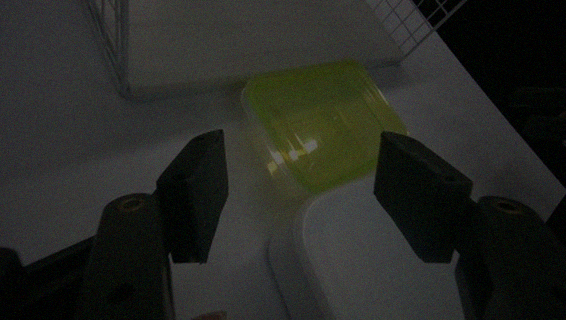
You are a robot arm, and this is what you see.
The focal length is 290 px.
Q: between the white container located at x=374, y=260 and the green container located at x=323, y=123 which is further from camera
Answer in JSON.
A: {"answer": "green container"}
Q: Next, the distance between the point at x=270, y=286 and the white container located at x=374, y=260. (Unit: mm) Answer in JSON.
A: {"answer_mm": 77}
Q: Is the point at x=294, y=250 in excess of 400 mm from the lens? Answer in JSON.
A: {"answer": false}
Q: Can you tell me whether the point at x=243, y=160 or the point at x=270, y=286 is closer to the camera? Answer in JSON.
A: {"answer": "point at x=270, y=286"}
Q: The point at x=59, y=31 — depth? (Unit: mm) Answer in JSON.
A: {"answer_mm": 227}
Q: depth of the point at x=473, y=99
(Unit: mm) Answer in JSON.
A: {"answer_mm": 513}
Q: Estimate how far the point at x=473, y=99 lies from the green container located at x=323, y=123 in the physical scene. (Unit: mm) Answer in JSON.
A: {"answer_mm": 384}
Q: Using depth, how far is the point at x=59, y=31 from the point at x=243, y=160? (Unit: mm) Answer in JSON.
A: {"answer_mm": 177}
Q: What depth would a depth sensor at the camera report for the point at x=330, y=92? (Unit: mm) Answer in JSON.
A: {"answer_mm": 285}
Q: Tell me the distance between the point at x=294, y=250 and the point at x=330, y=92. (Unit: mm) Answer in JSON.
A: {"answer_mm": 170}
